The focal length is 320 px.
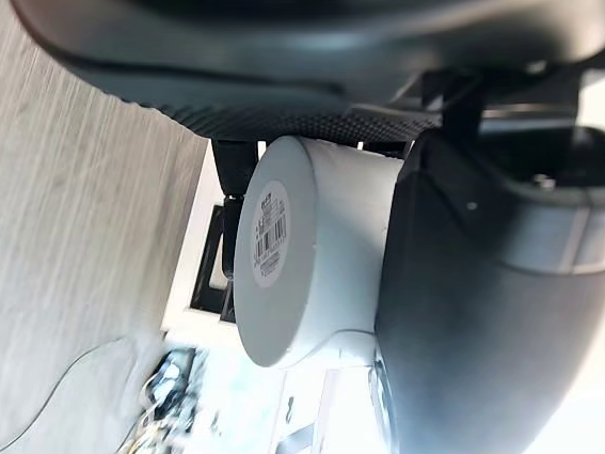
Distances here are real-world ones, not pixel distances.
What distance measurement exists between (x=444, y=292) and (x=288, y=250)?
1.63 inches

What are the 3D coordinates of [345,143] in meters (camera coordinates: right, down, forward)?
(0.014, -0.026, 0.099)

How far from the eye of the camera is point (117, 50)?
0.05 meters

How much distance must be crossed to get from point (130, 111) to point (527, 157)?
132.5 cm

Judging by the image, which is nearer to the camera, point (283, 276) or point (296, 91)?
point (296, 91)

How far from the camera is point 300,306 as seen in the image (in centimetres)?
7.3

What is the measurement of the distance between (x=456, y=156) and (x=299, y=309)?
0.04 m

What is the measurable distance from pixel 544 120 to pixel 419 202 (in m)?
0.02

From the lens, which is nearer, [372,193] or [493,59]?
[493,59]

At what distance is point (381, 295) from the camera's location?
0.07 metres

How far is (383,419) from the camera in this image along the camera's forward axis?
6.2 centimetres

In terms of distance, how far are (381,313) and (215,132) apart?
7.2 cm

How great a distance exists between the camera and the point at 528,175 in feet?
0.14

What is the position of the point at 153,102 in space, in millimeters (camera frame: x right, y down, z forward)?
(-31, -26, 67)

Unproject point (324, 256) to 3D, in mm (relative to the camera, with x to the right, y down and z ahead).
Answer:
(5, 7, 71)

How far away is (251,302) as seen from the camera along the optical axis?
0.327ft

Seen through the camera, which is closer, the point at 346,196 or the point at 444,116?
the point at 444,116

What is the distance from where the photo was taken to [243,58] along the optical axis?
0.154 ft

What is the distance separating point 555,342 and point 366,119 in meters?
0.06

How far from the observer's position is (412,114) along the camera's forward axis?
68mm

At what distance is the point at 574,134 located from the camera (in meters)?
0.04
